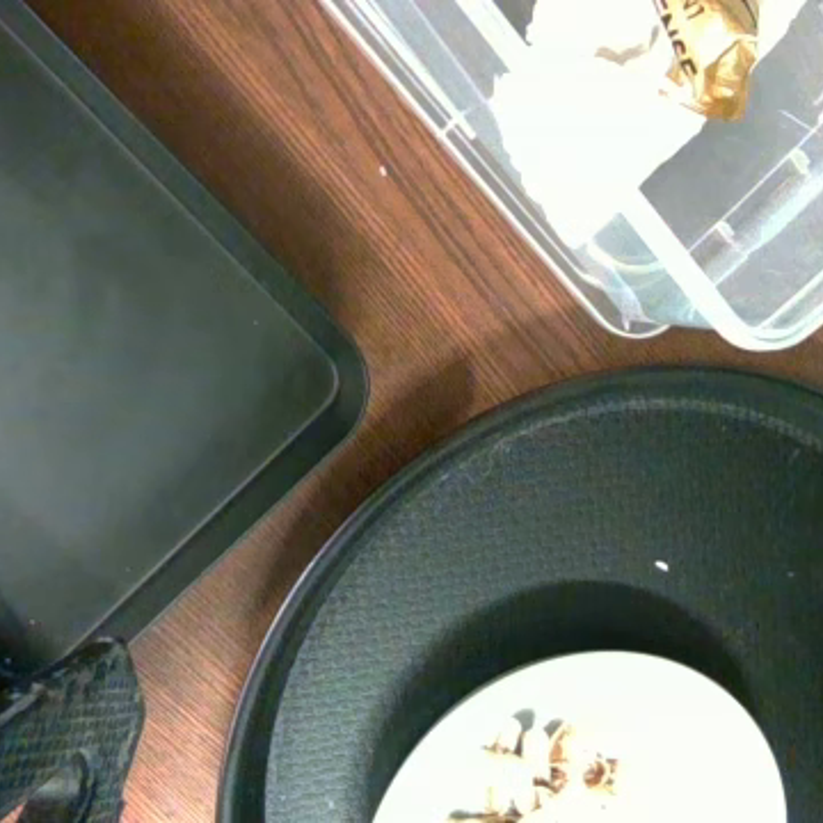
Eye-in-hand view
To line up with the black tray seen at 673,513, the gripper should sidestep right.
The way the gold-brown wrapper must go, vertically in the frame, to land at the black tray seen at 673,513 is down.
Looking at the gold-brown wrapper, you'd find the gripper off to the left in this shot.
